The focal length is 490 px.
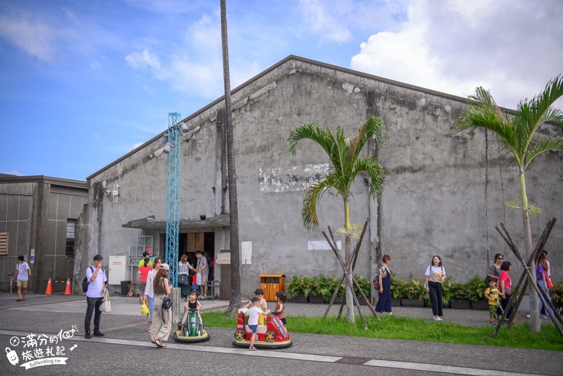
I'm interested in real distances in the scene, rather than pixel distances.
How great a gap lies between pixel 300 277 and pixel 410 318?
5606 mm

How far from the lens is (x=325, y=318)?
11625 mm

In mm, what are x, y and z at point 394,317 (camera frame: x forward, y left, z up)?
(11781, -2744, -3132)

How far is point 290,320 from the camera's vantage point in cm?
1220

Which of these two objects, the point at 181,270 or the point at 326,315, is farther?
the point at 181,270

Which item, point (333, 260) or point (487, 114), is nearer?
point (487, 114)

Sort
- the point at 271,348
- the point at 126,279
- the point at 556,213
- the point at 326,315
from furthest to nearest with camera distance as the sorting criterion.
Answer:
1. the point at 126,279
2. the point at 556,213
3. the point at 326,315
4. the point at 271,348

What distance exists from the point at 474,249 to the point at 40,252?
63.8 feet

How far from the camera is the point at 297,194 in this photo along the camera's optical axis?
58.3ft

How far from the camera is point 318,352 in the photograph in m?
8.80

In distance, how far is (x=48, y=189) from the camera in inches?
941

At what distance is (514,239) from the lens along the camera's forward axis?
14.7 meters

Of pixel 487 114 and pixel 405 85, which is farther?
pixel 405 85

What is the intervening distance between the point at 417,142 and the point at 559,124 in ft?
19.8

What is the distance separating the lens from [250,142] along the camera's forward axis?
18.9m

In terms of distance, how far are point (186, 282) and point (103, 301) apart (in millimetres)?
6521

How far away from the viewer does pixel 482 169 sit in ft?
49.9

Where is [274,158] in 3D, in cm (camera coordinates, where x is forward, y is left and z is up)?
(1838, 27, 113)

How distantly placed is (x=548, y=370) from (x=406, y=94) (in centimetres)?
1106

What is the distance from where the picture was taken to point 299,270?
1744cm

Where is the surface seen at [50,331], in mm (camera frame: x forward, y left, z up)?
(11312, 5367, -3334)

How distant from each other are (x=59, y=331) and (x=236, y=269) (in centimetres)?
450

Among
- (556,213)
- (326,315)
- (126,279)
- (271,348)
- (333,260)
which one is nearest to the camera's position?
(271,348)
